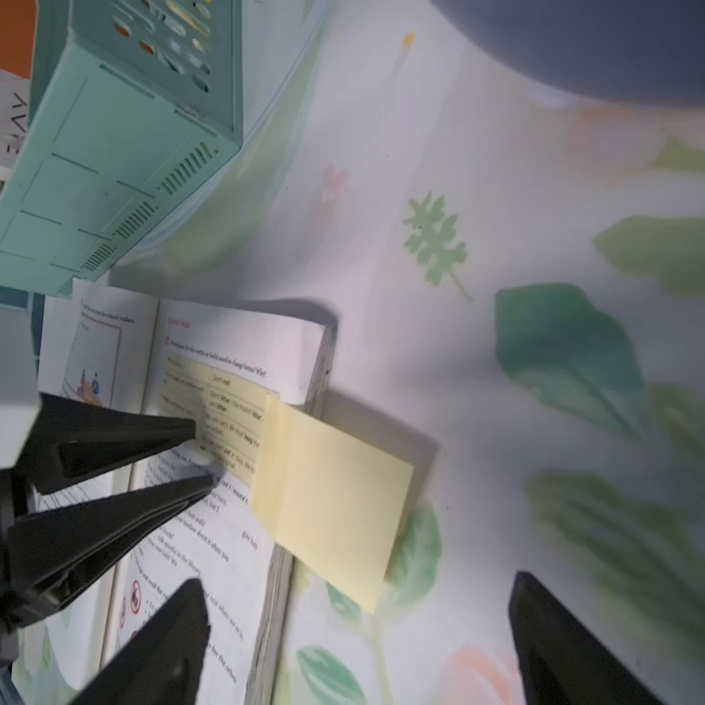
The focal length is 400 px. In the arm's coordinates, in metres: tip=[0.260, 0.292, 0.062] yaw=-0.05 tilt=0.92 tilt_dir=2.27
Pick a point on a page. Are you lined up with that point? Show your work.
Page: pixel (226, 356)
Spot straight below the gripper: (450, 544)
Error right in the picture ≈ -0.120 m
Error up in the picture ≈ 0.072 m
Picture right, in the arm's axes = (cos(yaw), sin(yaw)) = (cos(-0.05), sin(-0.05)) = (0.999, -0.050)
Picture up, in the arm's axes = (-sin(yaw), cos(yaw)) = (0.050, 0.999)
Move = error right × picture right + error up × picture up = -0.120 × (0.999, -0.050) + 0.072 × (0.050, 0.999) = (-0.116, 0.078) m
New position = tip + move = (0.260, 0.292) + (-0.116, 0.078) = (0.144, 0.370) m
Distance to move = √((-0.116)² + 0.078²) = 0.140 m
Lined up (within 0.02 m)? 0.140 ≥ 0.02, so no
